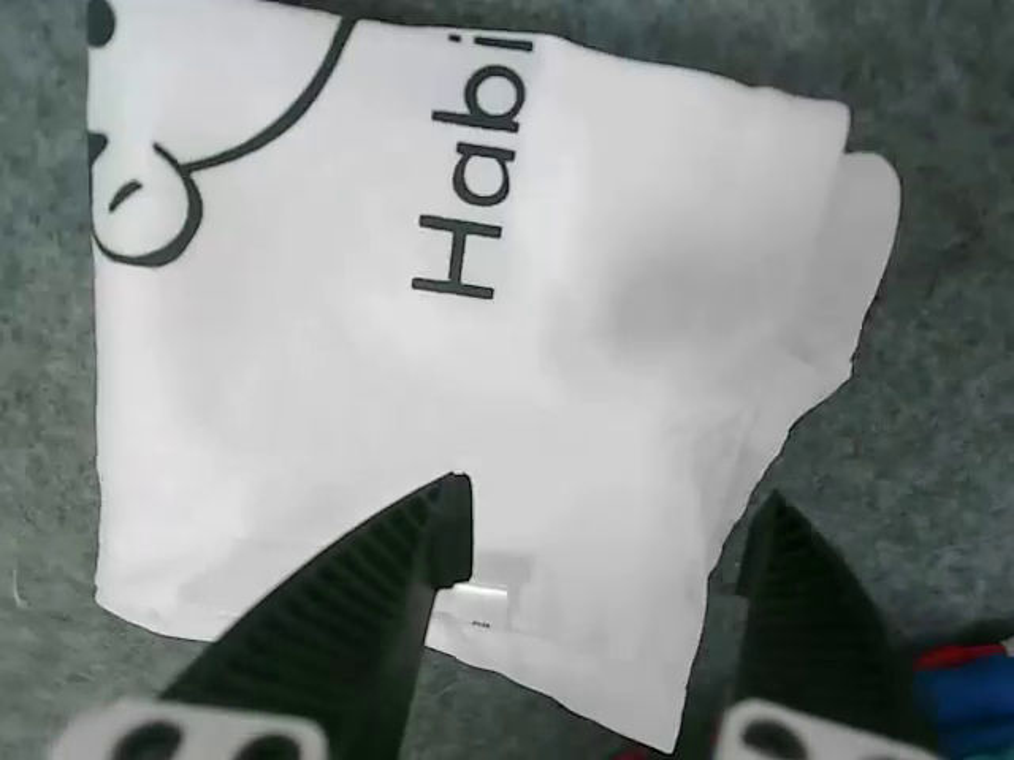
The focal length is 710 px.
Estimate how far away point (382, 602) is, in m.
0.096
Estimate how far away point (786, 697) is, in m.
0.079
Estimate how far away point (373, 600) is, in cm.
9.6
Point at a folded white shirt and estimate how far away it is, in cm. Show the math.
Pixel: (476, 303)
Opposite edges: (95, 274), (787, 434)
Span in the image = sqrt((787 - 95)^2 + (434 - 274)^2) = 710 px
Physical span ≈ 18.0 cm
Depth = focal length * physical span / span in the image = 710 * 18.0 / 710 = 18.0 cm
